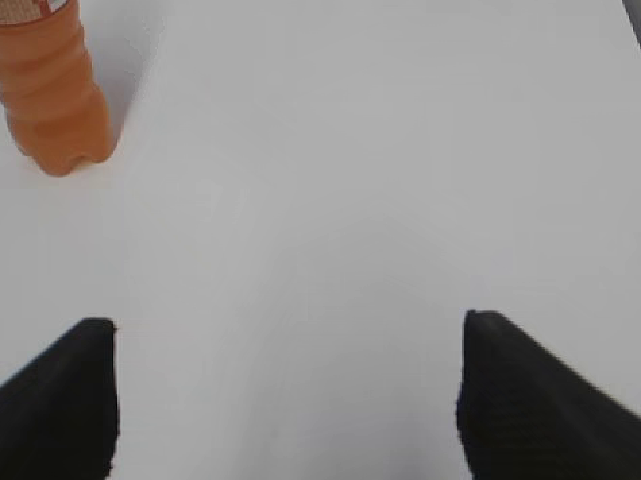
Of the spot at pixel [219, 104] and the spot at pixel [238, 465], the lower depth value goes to the spot at pixel [238, 465].
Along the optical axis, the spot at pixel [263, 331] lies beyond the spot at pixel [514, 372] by 26.3 cm.
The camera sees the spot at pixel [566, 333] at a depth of 37.5 cm.
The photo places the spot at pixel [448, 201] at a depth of 42.6 cm.
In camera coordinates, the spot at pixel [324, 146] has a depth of 44.9 cm.
